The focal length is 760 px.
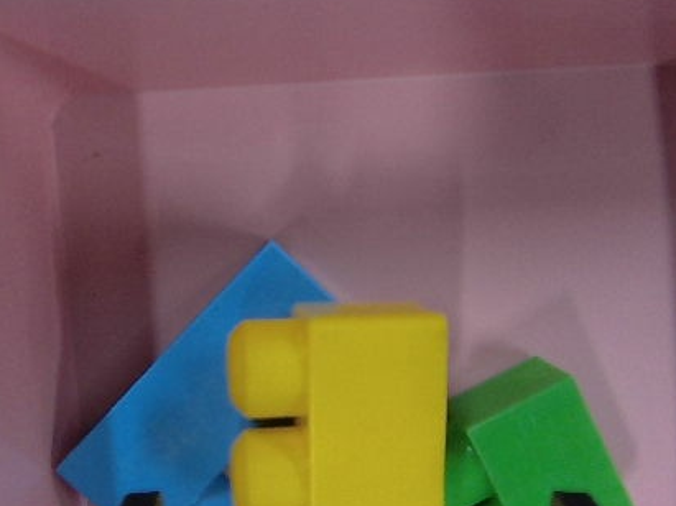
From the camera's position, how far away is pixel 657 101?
272mm

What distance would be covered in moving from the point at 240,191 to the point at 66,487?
0.109 m

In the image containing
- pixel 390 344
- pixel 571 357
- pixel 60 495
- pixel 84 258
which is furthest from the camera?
pixel 571 357

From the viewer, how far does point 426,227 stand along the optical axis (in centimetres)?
26.5

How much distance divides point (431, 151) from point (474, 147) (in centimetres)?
1.5

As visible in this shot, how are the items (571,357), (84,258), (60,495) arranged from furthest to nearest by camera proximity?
(571,357) > (84,258) > (60,495)

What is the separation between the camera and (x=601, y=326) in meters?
0.275

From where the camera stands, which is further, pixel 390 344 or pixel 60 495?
pixel 60 495

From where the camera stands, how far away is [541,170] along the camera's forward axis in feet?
0.882

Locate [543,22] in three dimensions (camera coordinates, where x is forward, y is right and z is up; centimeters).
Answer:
(21.2, 5.7, 6.4)

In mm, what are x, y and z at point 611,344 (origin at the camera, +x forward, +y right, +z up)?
(276, 97, -32)

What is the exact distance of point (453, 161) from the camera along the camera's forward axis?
0.265 m

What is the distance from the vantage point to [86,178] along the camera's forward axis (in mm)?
250

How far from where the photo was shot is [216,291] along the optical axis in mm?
258

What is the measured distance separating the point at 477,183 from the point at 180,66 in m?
0.109

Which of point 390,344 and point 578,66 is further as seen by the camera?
point 578,66

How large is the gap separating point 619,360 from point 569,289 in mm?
32

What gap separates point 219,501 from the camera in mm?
234

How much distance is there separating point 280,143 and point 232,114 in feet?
0.062

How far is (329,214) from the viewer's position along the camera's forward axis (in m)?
0.261

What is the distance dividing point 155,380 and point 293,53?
0.105m

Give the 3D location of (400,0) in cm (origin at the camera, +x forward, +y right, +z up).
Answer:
(18.3, 1.5, 6.1)
